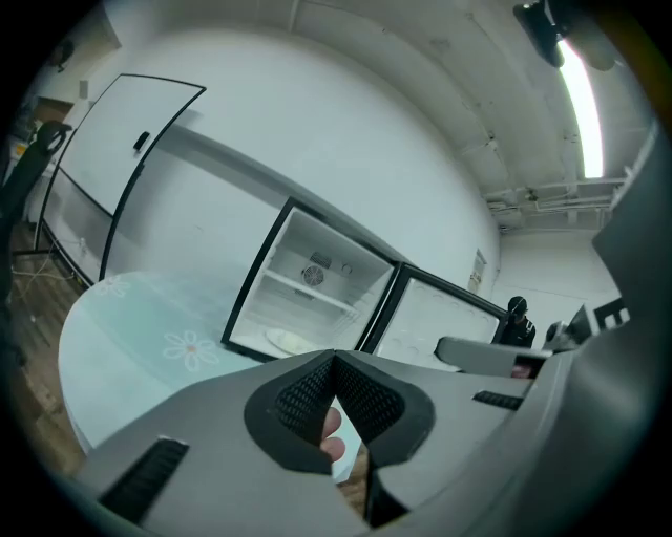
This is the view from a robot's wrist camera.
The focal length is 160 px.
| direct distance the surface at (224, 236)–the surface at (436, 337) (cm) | 112.2 |
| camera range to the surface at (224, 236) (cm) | 81.8 |
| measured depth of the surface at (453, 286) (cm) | 42.2 |
